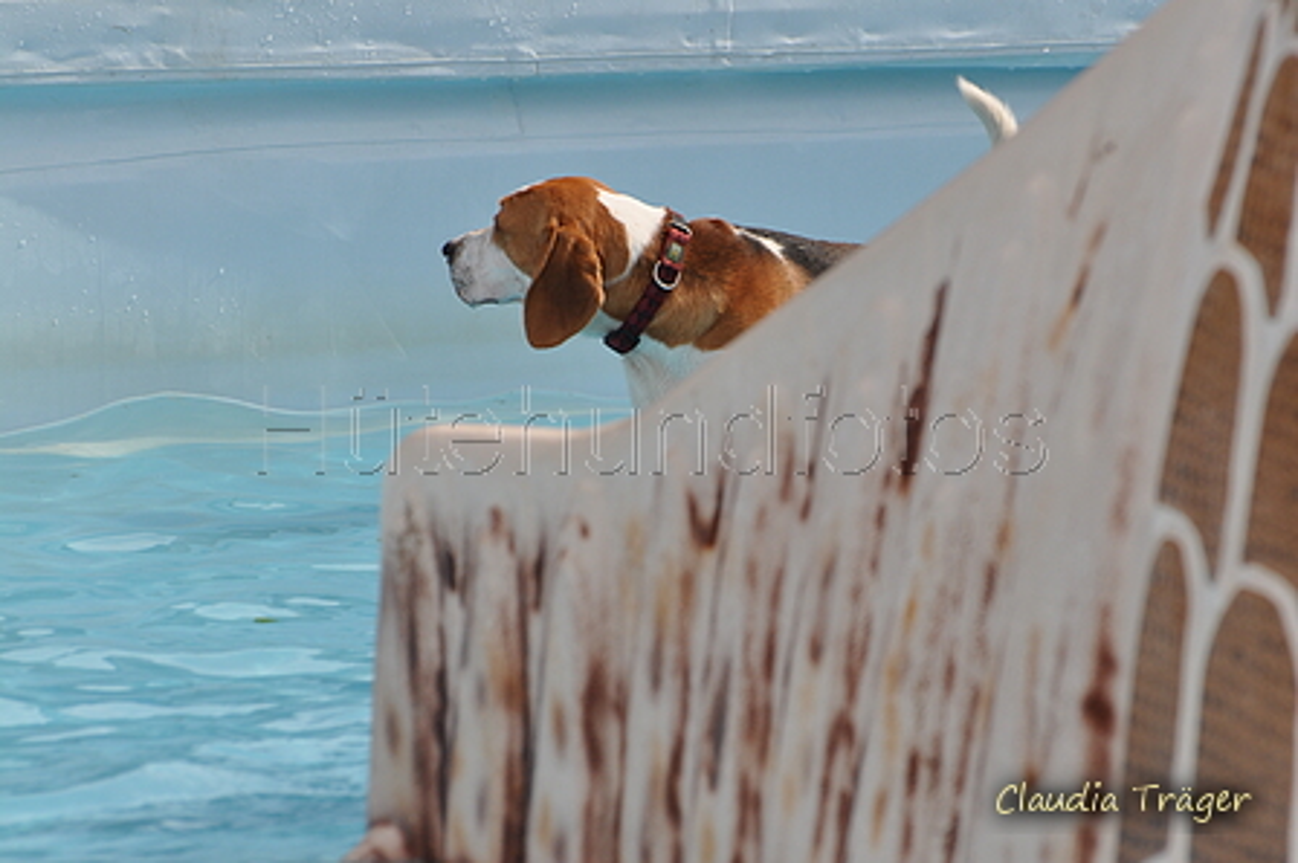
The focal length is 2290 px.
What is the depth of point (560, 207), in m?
2.00
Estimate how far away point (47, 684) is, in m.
1.81
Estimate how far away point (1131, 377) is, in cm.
102.6
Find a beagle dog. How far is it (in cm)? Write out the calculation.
Location: (641, 270)
Edges: (462, 293), (1012, 131)
Apparent size = √((1012 − 462)² + (293 − 131)²) = 573 px
Physical size ≈ 50.0 cm
Distance from the camera = focal length × physical size / apparent size = 2290 × 50.0 / 573 = 199.8 cm
